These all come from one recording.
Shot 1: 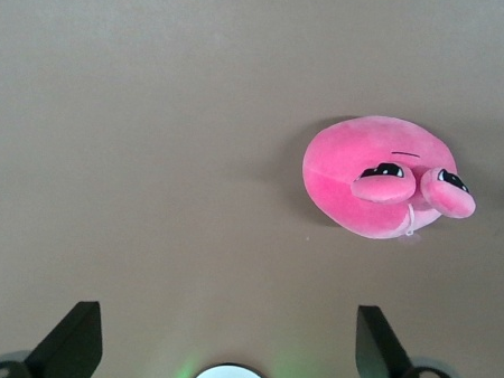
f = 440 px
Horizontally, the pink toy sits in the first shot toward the right.
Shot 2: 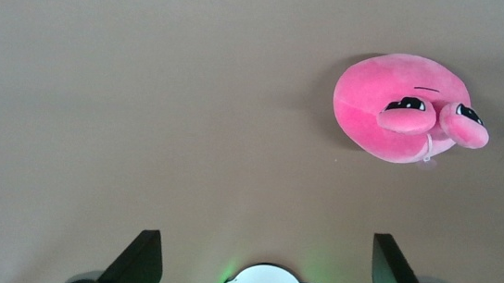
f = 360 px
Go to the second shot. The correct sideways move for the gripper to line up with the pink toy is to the right.
